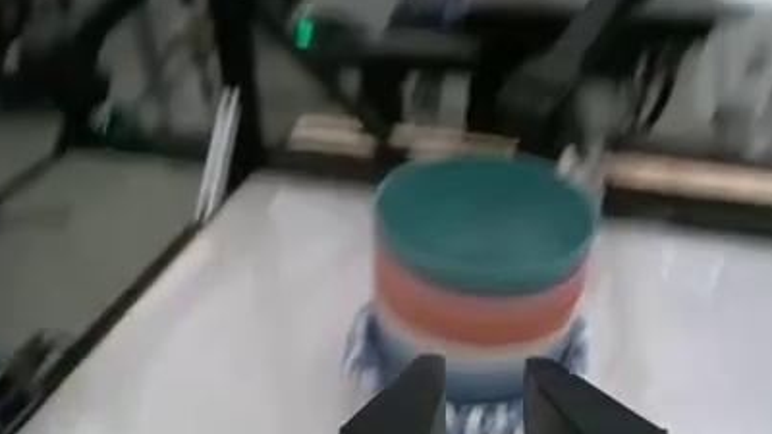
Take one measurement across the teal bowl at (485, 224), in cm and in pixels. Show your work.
Real size: about 14.7 cm
Edge pixels: (377, 226), (595, 226)
Size in the image = 595 - 377 = 218 px
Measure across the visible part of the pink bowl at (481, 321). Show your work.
Real size: about 13.8 cm
Edge pixels: (374, 287), (574, 310)
Size in the image = sqrt((574 - 374)^2 + (310 - 287)^2) = 201 px
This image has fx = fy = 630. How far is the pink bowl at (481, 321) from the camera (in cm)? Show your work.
Distance = focal length * real size / size in the image = 630 * 13.8 / 201 = 43.3 cm
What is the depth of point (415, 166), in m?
0.479
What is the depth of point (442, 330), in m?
0.418
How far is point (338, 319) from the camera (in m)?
0.626
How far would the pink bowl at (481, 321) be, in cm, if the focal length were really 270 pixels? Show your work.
Distance = focal length * real size / size in the image = 270 * 13.8 / 201 = 18.5 cm
